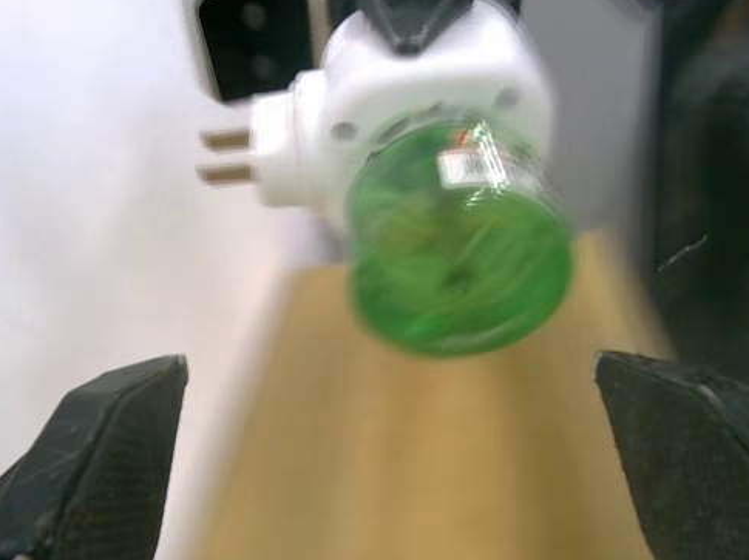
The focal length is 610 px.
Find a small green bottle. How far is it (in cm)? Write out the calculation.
Location: (460, 238)
Opposite edges: (455, 123), (465, 354)
Apparent size = √((465 − 455)² + (354 − 123)²) = 231 px
Actual size ≈ 5.2 cm
Depth = focal length × actual size / apparent size = 610 × 5.2 / 231 = 13.7 cm
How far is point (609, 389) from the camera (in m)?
0.10
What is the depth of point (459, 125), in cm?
13.7
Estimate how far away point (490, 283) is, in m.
0.13
